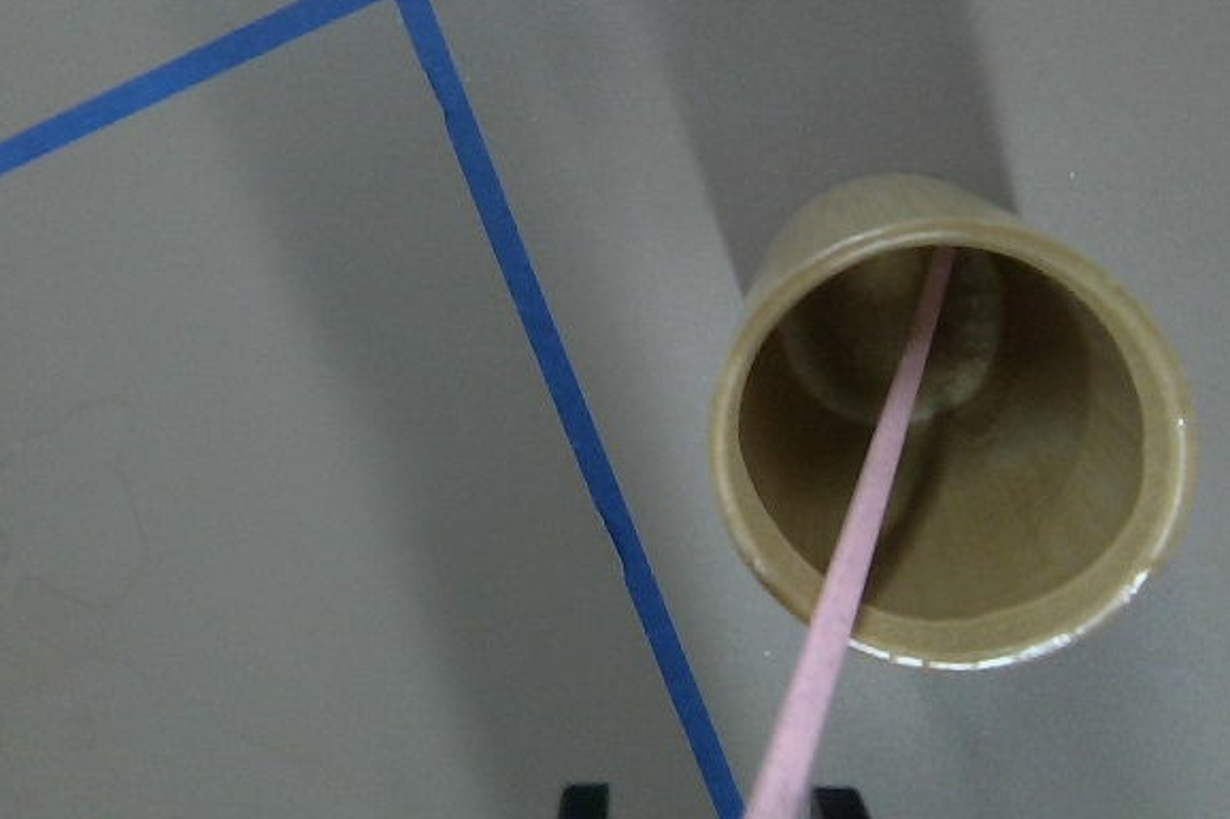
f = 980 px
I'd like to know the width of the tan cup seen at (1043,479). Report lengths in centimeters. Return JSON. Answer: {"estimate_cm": 7.9}
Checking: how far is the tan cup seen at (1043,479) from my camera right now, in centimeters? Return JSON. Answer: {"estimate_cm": 21.1}
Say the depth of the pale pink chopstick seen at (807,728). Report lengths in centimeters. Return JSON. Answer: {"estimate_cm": 15.2}
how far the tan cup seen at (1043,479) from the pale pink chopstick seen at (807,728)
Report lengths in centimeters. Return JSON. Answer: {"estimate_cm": 9.0}
